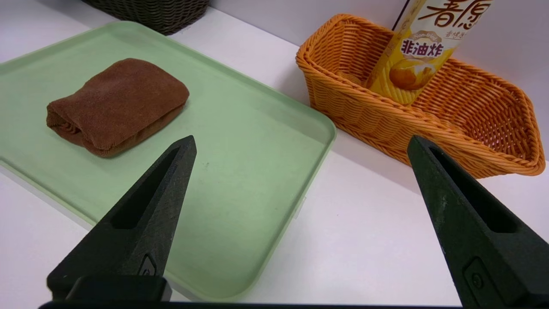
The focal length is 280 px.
Prompt: Would shoving the brown towel at <130, 100> leftward bring it closer to the middle of the picture?
[a] yes
[b] no
Response: [b] no

Prompt: Say the food at <439, 20> is blown rightward. Does it drift toward the edge or the middle of the image?
[a] the middle
[b] the edge
Response: [b] the edge

